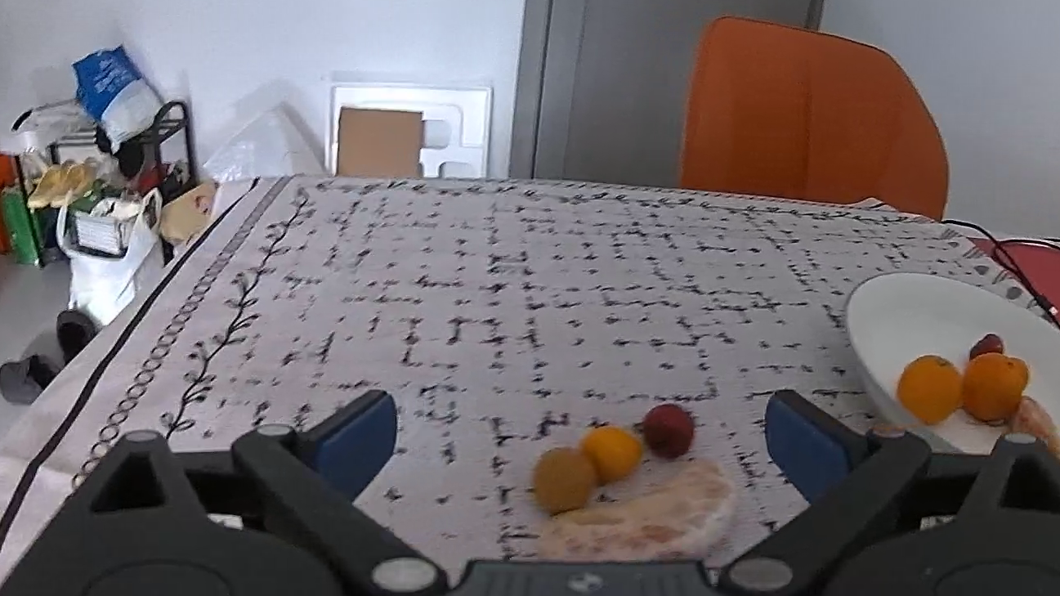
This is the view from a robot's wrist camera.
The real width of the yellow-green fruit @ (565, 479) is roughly 0.025 m.
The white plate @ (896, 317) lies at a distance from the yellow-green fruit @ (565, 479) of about 0.246 m.
